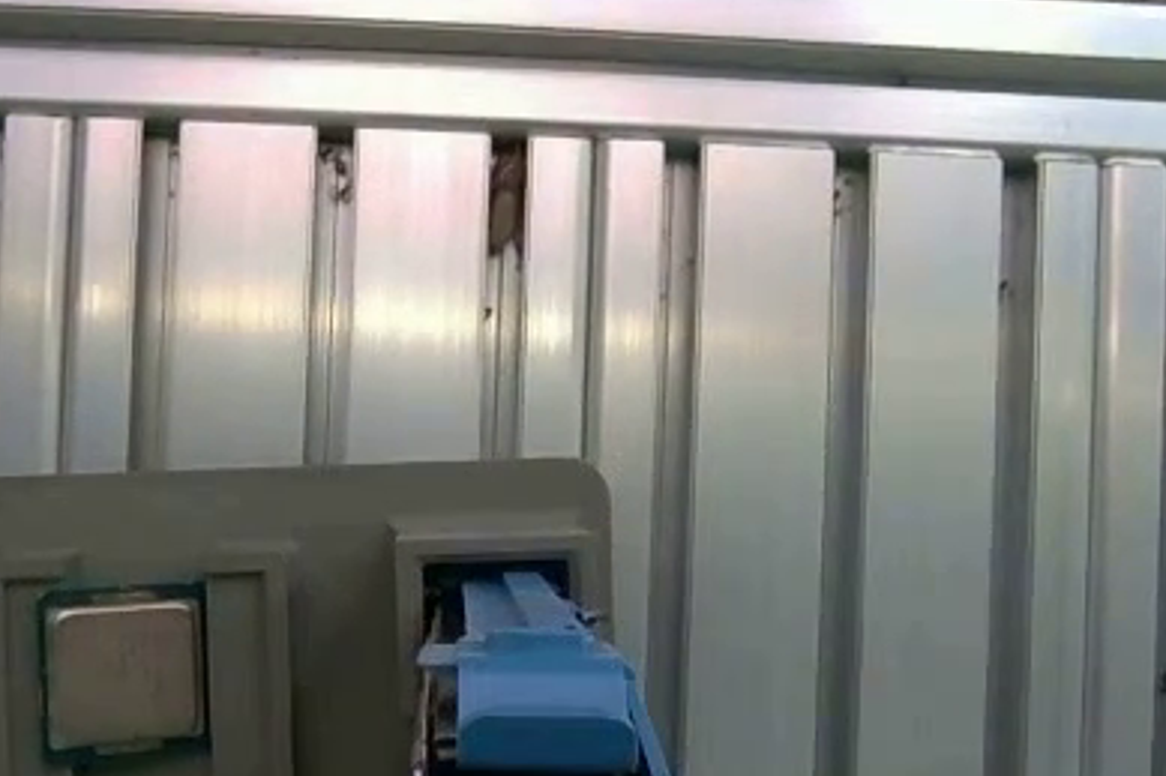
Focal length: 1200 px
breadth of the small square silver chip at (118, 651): 31 mm
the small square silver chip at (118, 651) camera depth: 251 mm
